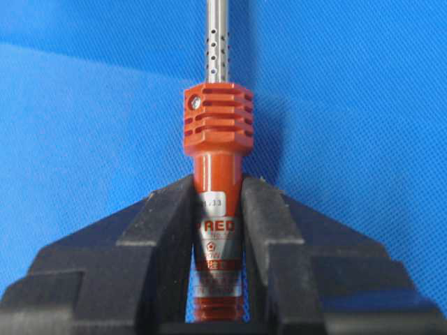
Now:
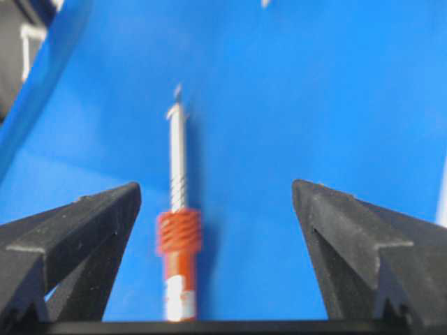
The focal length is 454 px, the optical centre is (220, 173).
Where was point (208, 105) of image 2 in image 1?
out of view
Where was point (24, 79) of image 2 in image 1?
out of view
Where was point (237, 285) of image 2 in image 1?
hidden
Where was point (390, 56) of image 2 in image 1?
out of view
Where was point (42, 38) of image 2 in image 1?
out of view
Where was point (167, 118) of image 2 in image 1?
out of view
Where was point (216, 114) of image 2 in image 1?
out of view
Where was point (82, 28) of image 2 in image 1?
out of view
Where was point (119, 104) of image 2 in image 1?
out of view
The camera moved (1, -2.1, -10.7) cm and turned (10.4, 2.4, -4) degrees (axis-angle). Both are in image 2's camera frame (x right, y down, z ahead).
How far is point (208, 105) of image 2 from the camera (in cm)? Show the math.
Match in image 1: out of view, so can't triangulate
Estimated depth ~ 31.0 cm
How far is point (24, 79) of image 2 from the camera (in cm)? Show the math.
Match in image 1: out of view, so can't triangulate
Estimated depth ~ 33.2 cm
